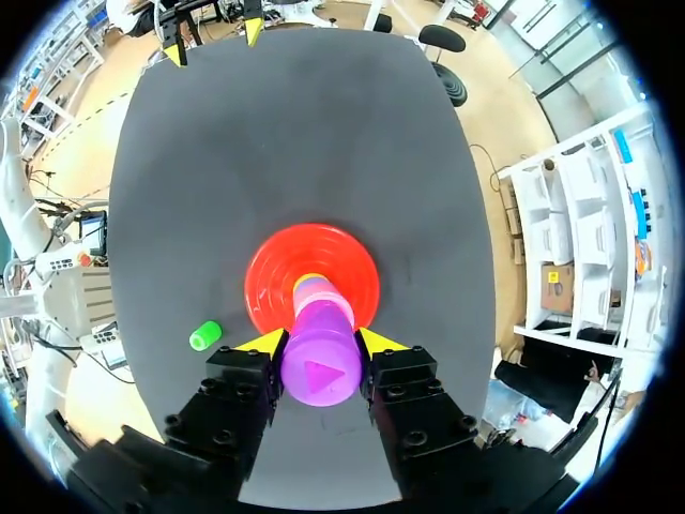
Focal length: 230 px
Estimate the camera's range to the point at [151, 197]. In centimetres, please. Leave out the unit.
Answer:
27.0
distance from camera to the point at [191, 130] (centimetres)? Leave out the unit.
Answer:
28.3
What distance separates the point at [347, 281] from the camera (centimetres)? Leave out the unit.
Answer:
27.4
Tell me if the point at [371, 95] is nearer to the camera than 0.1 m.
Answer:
no
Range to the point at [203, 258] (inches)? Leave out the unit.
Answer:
10.9
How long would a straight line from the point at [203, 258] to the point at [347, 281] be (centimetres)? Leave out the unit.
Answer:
19.5
